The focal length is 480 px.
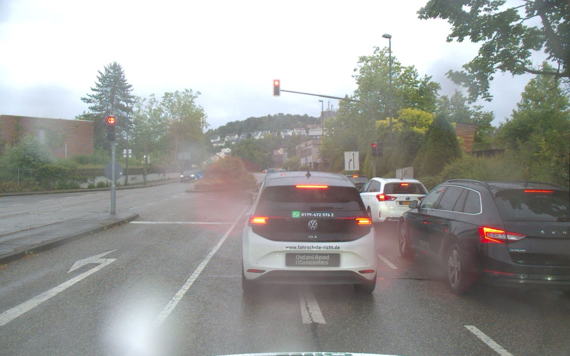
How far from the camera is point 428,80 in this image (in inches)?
2235

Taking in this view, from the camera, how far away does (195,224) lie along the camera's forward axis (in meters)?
14.3

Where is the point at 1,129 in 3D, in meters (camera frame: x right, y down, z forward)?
(-43.41, -6.56, 72.11)

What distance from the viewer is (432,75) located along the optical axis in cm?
5674

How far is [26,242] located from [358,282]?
726cm

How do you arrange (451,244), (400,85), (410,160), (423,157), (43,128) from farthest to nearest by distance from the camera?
(43,128), (400,85), (410,160), (423,157), (451,244)

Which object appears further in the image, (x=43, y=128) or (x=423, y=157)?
(x=43, y=128)

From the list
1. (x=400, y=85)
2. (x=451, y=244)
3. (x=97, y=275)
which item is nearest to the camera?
(x=451, y=244)

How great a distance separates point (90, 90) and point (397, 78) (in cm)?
5164

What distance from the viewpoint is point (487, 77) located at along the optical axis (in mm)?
15332

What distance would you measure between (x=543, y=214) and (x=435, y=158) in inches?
823

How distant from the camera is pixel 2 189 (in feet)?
125

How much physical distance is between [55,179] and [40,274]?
3739 centimetres

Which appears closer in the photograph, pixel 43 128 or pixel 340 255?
pixel 340 255

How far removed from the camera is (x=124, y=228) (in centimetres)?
1334

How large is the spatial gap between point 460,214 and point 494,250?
0.64m

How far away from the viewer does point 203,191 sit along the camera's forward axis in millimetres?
34469

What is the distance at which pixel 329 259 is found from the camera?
5.73 metres

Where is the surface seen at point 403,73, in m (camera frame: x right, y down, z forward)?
(13.61, -11.57, 57.39)

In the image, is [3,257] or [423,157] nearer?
[3,257]

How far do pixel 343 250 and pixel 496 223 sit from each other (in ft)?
5.87

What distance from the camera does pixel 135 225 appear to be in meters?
14.1

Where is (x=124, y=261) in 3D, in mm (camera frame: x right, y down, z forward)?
(-2862, 1430, 8297)
